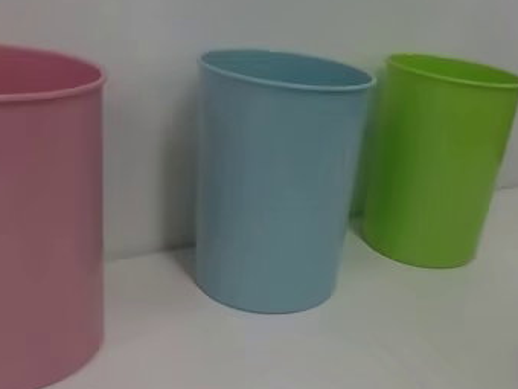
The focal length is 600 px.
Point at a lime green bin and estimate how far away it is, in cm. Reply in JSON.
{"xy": [436, 156], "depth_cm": 62.5}
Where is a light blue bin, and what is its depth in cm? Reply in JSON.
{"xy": [273, 182], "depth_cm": 48.9}
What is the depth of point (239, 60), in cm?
57.8
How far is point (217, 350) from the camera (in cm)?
49.5
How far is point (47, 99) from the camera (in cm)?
35.0
